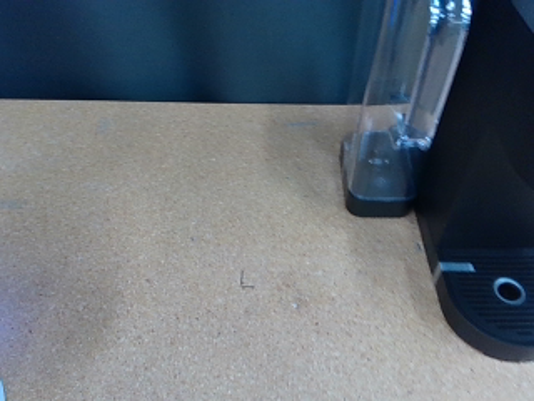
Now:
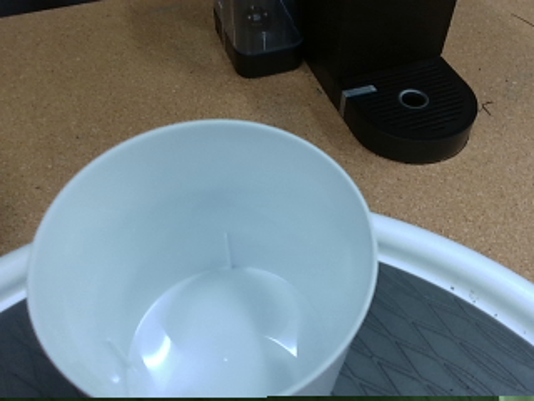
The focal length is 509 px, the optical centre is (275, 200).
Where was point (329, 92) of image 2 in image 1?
[428, 252]
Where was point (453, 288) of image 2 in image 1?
out of view
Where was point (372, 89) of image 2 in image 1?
[470, 268]
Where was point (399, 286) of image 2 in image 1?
out of view
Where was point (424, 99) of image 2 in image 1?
[520, 294]
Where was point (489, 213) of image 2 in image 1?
out of view
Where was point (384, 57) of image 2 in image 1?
[490, 239]
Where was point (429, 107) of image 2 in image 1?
[523, 305]
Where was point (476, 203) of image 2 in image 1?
out of view
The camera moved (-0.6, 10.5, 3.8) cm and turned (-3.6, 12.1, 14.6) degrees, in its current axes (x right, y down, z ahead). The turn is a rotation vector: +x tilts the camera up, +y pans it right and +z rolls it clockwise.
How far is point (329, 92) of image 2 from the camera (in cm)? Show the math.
In image 1: (428, 252)
Lens distortion: small
Corrected for the turn = (428, 252) rotated by (3.6, -12.1, -14.6) degrees = (321, 193)
Disparity in y = 193 - 92 = 101 px
Pixels from centre = 193 - 200 = -7 px
Depth = (focal length · move down - pixels from centre · move ahead) / disparity = (509 · 10.5 - (-7) · 3.8) / 101 = (5344.5 - (-26.6)) / 101 = 5371.1 / 101 = 53.2 cm
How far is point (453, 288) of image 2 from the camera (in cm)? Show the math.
In image 1: out of view, so can't triangulate
Depth by eye ≈ 19.0 cm
